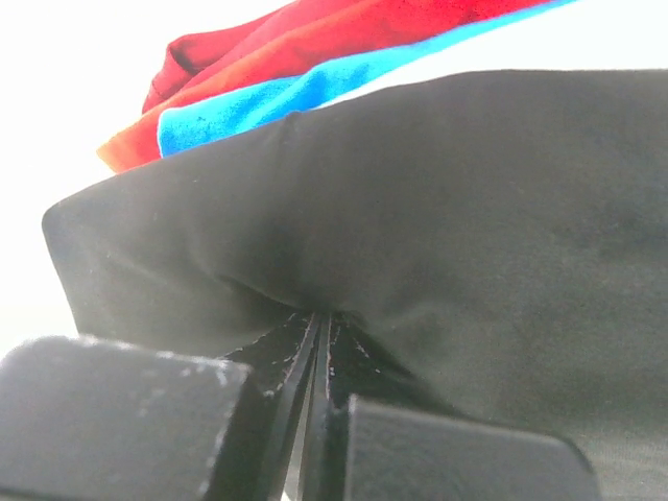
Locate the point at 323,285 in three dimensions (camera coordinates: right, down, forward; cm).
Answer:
(-0.3, 0.8, 11.6)

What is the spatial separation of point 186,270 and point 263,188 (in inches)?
1.43

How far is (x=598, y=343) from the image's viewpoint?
0.331 ft

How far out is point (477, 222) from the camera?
0.321 feet

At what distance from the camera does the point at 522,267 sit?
0.323 feet

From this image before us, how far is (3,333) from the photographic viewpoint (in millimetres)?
352

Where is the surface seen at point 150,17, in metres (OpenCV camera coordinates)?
(-0.070, -0.091, 0.153)

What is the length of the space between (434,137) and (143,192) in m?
0.09

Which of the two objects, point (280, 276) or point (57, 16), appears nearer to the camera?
point (280, 276)

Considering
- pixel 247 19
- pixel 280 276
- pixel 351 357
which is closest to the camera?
pixel 351 357

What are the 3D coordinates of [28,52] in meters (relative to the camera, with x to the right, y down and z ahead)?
(-0.128, -0.085, 0.169)

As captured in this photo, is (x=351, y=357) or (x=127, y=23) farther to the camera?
(x=127, y=23)

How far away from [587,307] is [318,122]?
80 mm

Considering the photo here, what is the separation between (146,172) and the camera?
0.12 m

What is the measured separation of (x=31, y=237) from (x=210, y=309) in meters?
0.20

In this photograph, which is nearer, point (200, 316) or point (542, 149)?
point (542, 149)

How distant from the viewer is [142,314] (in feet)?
0.43

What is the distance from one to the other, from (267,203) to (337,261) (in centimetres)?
2.4

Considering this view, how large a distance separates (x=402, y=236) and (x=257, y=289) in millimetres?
45

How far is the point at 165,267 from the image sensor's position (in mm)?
122

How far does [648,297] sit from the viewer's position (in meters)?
0.10

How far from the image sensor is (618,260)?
0.09 m

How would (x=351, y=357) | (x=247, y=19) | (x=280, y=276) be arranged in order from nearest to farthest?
(x=351, y=357) < (x=280, y=276) < (x=247, y=19)
